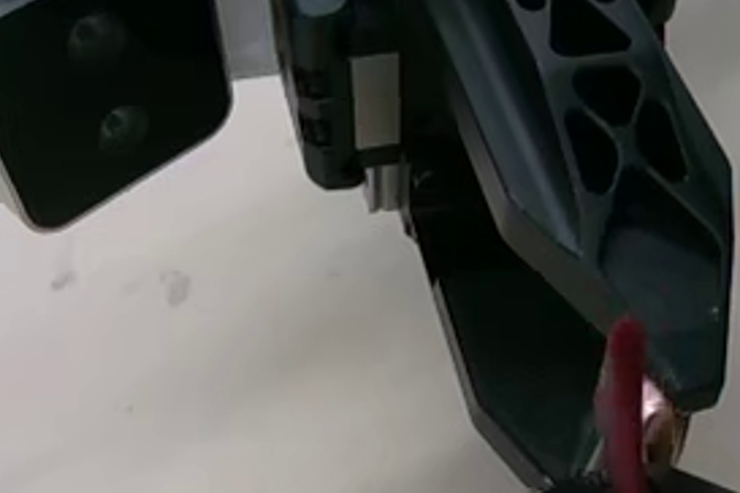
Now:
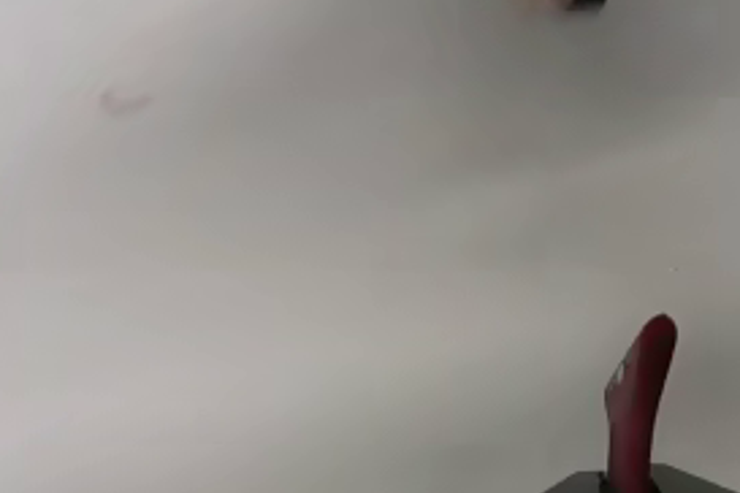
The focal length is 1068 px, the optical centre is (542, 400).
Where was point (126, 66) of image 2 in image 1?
out of view
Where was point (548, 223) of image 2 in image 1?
out of view
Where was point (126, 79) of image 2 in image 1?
out of view
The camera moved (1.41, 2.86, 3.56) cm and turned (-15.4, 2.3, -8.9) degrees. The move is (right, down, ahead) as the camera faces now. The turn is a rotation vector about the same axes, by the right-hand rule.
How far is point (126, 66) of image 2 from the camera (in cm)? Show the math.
In image 1: out of view, so can't triangulate
Estimated depth ≈ 22.6 cm
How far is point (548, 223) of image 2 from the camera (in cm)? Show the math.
In image 1: out of view, so can't triangulate
Estimated depth ≈ 17.8 cm
